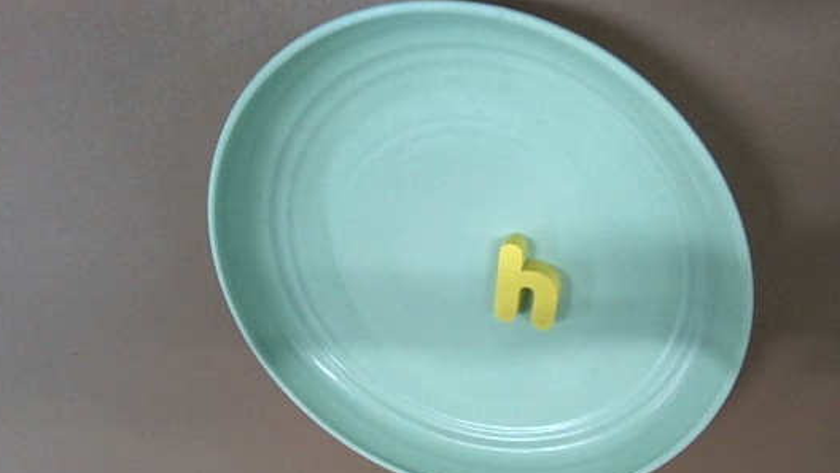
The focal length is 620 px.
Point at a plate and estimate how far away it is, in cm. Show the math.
Location: (419, 132)
Edge pixels: (226, 123), (735, 378)
Span in pixels = √((735 − 226)² + (378 − 123)²) = 569 px
Physical span ≈ 19.2 cm
Distance = focal length × physical span / span in pixels = 620 × 19.2 / 569 = 20.9 cm
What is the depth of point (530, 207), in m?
0.221
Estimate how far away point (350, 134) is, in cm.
22.4
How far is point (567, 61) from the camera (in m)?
0.180
